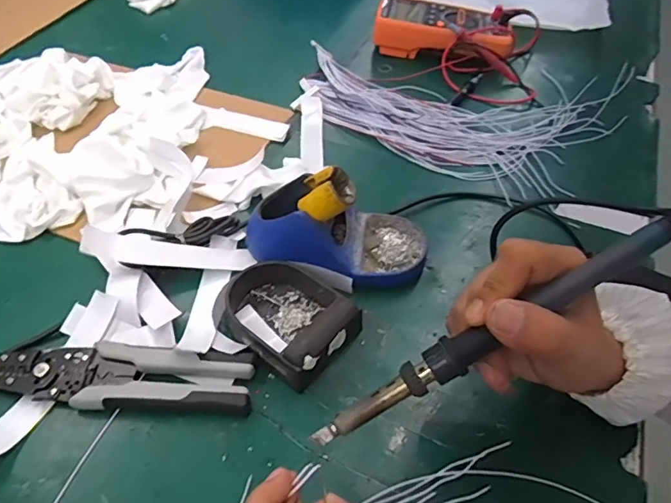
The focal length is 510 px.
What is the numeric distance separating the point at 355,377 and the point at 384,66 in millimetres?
459

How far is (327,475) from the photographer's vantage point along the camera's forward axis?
344mm

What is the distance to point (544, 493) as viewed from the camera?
0.339 metres

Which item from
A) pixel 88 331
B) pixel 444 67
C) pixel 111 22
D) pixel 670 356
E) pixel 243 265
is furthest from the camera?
pixel 111 22

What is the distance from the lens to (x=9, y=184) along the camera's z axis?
0.496 metres

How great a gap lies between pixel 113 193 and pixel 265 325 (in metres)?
0.213

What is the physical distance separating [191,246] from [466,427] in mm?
273

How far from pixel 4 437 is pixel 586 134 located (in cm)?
63.3

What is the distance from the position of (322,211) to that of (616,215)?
0.314 m

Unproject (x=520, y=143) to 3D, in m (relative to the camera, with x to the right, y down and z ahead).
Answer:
(0.207, -0.121, 0.574)

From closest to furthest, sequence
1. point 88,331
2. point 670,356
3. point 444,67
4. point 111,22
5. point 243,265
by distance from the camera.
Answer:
point 670,356, point 88,331, point 243,265, point 444,67, point 111,22

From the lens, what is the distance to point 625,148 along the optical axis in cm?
58.4

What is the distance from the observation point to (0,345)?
395 millimetres

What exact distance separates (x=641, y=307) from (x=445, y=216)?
0.212m

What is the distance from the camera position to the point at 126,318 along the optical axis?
412 millimetres

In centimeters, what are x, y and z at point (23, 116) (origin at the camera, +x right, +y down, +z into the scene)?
(-35.7, -15.4, 57.4)

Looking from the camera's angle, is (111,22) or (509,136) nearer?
(509,136)

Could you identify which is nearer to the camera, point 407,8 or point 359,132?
point 359,132

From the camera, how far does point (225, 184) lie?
51.8 cm

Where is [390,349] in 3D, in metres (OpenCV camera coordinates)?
(0.044, 0.078, 0.409)

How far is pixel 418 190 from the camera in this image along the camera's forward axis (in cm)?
53.3

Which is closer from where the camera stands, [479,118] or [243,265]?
[243,265]

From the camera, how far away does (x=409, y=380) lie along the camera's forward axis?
0.271m
